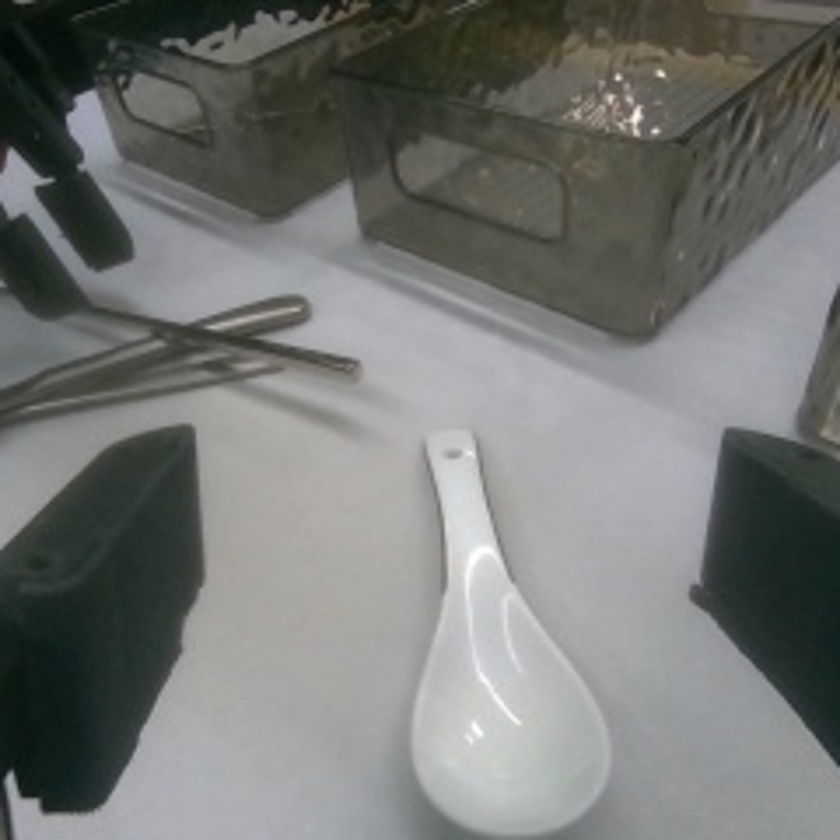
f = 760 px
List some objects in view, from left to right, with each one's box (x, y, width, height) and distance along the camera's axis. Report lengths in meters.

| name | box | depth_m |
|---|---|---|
| gray transparent plastic basket | [77, 0, 364, 217] | 0.341 |
| white ceramic spoon | [413, 430, 196, 406] | 0.179 |

